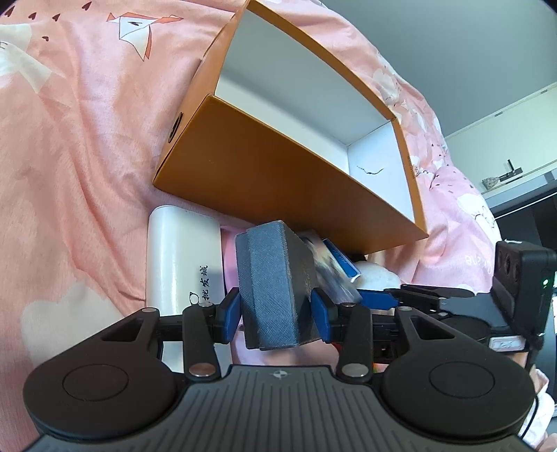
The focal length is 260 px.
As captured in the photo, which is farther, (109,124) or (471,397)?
(109,124)

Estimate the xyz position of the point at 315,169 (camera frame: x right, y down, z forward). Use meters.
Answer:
(0.026, -0.046, 0.182)

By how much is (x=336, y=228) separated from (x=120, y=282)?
0.700ft

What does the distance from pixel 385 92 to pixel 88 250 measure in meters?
0.72

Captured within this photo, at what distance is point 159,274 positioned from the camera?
0.562ft

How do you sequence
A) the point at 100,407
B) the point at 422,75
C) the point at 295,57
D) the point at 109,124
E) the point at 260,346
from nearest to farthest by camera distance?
1. the point at 100,407
2. the point at 260,346
3. the point at 109,124
4. the point at 295,57
5. the point at 422,75

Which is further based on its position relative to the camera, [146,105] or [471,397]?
[146,105]

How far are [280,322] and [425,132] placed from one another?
1.20 metres

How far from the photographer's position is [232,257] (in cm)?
23.6

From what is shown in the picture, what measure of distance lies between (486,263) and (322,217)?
347 mm

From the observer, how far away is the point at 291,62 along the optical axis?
28.9 centimetres

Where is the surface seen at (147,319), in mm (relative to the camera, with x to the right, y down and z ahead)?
(-49, 32, 84)

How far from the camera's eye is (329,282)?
9.08 inches

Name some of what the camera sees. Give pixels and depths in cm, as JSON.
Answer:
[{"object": "pink bed cover", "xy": [77, 139], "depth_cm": 15.1}, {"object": "gray box", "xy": [270, 282], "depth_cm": 13.8}]

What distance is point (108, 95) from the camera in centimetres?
17.5

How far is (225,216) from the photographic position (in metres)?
0.25

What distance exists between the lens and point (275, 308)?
0.13m

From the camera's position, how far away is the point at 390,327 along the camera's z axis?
0.292 ft
